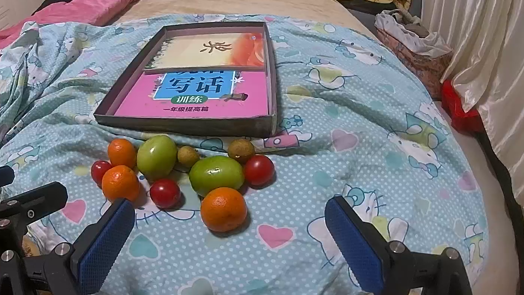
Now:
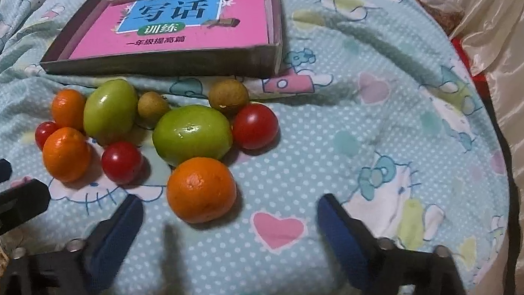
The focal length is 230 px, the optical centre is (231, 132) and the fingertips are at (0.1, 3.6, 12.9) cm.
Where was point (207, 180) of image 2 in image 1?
[229, 199]
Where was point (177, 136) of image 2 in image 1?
[208, 174]
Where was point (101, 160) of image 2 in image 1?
[149, 191]
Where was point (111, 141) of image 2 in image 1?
[157, 178]
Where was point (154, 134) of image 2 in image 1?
[190, 175]
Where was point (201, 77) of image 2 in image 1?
[222, 137]
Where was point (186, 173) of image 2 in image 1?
[215, 195]
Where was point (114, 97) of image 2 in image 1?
[162, 148]
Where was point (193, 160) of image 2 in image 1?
[219, 188]
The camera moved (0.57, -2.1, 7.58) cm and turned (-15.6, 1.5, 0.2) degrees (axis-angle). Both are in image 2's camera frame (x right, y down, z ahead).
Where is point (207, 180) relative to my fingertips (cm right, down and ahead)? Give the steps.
Match in image 1: (229, 199)
Lens distortion: small
Without the rotation = (229, 199) rotated by (15.6, -1.5, -0.2) degrees = (223, 135)
Shift in y = 135 - 180 = -45 px
Pixels from centre = 135 - 132 = 3 px
Depth = (focal length * move down - pixels from centre * move ahead) / shift = (230 * (-2.1) - 3 * 7.58) / (-45) = (-483 - 22.74) / (-45) = -505.74 / (-45) = 11.2 cm
Right of the camera = (x - centre x) * depth / focal length = (207 - 231) * 11.2 / 230 = -1.2 cm
Down from the camera = (y - centre y) * depth / focal length = (180 - 132) * 11.2 / 230 = 2.3 cm
From the fingertips = (right, down, depth) - fingertips = (-1.2, 2.3, 11.2) - (0.1, 3.6, 12.9) = (-1.3, -1.3, -1.7) cm
Is that point where the fingertips would close? maybe
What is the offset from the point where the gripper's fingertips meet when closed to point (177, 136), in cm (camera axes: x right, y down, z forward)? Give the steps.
Match in image 1: (208, 174)
Lens distortion: small
Without the rotation = (208, 174) rotated by (15.6, -1.5, -0.2) degrees = (202, 111)
Shift in x = 202 - 177 = 25 px
Pixels from centre = 202 - 231 = -29 px
Depth = (focal length * move right - pixels from centre * move ahead) / shift = (230 * 0.57 - (-29) * 7.58) / 25 = (131.1 - (-219.82)) / 25 = 350.92 / 25 = 14.0 cm
Right of the camera = (x - centre x) * depth / focal length = (177 - 231) * 14.0 / 230 = -3.3 cm
Down from the camera = (y - centre y) * depth / focal length = (136 - 132) * 14.0 / 230 = 0.2 cm
From the fingertips = (right, down, depth) - fingertips = (-3.3, 0.2, 14.0) - (0.1, 3.6, 12.9) = (-3.4, -3.4, 1.1) cm
Is that point where the fingertips would close? no
